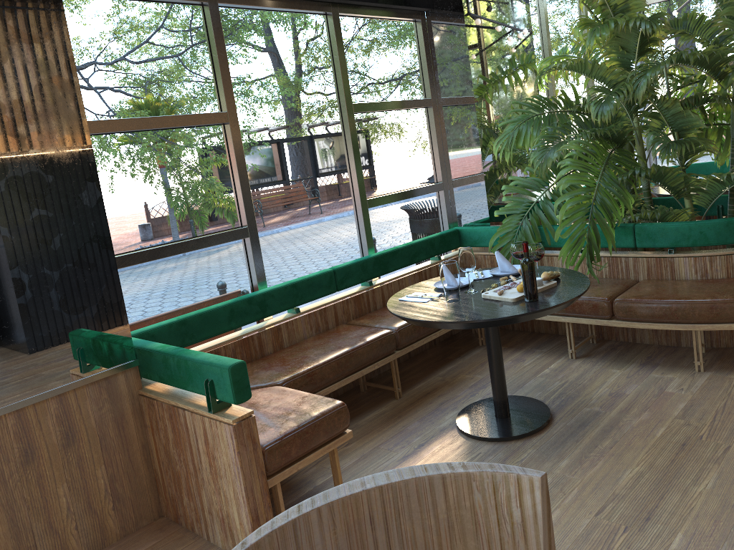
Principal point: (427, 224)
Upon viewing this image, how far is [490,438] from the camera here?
3322mm

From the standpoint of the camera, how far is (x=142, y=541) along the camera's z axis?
2864mm

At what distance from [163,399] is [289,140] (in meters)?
1.94

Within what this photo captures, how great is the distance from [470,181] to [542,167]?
0.75m

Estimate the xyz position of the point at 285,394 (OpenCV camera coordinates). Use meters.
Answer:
(-0.69, 0.83, 3.11)

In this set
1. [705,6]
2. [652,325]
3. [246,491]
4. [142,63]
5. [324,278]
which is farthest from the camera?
[705,6]

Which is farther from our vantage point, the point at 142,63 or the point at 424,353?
the point at 424,353

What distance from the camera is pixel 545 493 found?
902mm

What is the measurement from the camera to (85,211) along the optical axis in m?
2.81

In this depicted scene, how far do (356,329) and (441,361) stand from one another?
85cm

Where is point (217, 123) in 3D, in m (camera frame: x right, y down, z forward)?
(-1.24, -0.59, 3.74)

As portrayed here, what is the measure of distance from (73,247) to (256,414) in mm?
1093

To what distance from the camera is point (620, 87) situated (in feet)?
14.2

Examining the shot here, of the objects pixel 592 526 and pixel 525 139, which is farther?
pixel 525 139

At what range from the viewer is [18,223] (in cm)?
261

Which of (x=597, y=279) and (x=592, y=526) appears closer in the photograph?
(x=592, y=526)

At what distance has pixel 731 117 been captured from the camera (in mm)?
4570

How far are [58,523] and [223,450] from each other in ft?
2.79

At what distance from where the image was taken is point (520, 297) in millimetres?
3170

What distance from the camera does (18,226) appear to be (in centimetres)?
261

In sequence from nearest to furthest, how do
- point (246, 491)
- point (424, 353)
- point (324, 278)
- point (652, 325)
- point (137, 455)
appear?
point (246, 491), point (137, 455), point (652, 325), point (324, 278), point (424, 353)

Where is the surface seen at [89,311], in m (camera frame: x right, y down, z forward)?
(-1.50, 0.39, 2.82)

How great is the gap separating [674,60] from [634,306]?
1.58 metres
